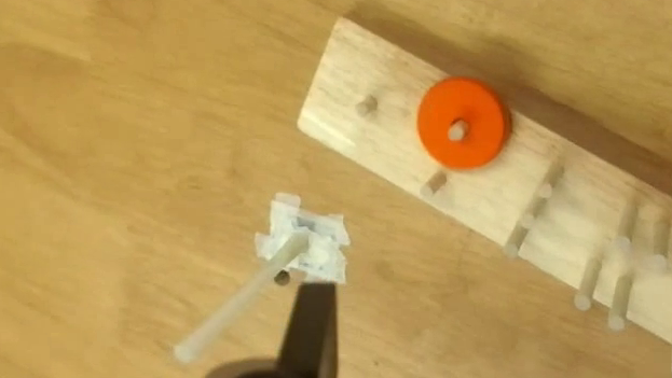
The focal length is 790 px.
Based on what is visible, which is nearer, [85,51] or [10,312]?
[85,51]

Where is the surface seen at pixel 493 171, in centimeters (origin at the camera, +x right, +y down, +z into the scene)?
(6.5, -0.7, 32.1)

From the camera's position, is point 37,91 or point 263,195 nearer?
point 263,195

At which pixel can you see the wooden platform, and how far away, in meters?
(485, 193), 0.326 meters

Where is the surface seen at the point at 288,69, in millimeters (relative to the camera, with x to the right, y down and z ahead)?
(-21, -53, 358)

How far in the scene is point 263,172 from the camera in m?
0.38

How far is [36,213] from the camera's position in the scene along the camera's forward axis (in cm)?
44.5

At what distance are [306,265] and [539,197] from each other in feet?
0.42

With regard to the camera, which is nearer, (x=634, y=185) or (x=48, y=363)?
(x=634, y=185)

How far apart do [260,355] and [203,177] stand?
0.10 m

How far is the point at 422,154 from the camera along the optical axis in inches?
12.95

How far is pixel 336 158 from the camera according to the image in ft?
1.19

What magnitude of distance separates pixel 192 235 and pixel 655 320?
8.92 inches

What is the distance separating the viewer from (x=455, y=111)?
30.7cm

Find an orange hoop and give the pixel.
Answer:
[476, 107]

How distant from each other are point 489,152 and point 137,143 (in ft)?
0.61

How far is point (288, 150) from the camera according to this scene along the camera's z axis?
371mm

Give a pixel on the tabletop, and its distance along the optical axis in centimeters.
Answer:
(82, 98), 40.8 centimeters

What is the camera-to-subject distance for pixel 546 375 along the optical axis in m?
0.35

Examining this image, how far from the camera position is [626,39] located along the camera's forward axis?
0.978ft
